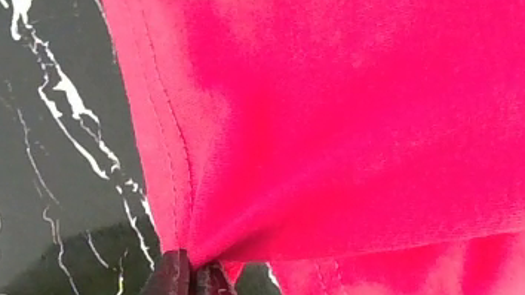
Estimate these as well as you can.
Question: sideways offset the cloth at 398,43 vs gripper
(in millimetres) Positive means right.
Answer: 48

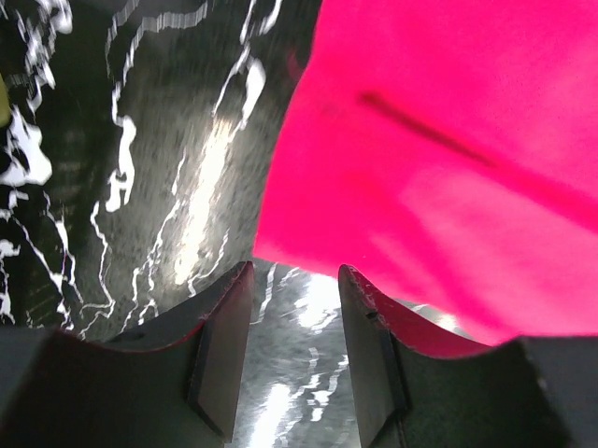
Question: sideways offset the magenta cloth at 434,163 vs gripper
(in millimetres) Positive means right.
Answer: 67

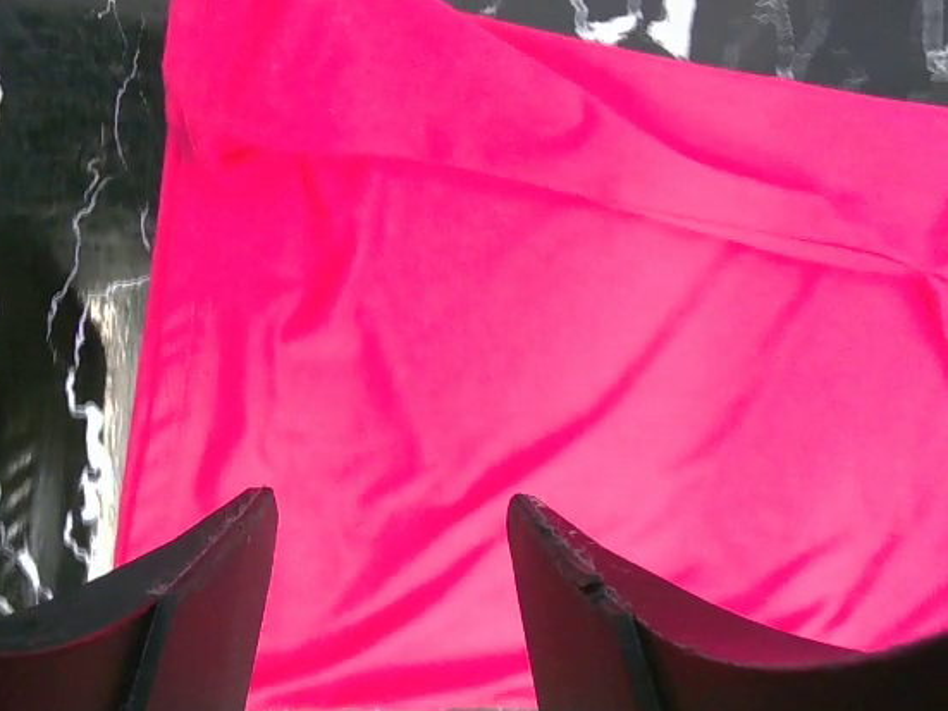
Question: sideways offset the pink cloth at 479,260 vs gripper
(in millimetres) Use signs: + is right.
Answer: 36

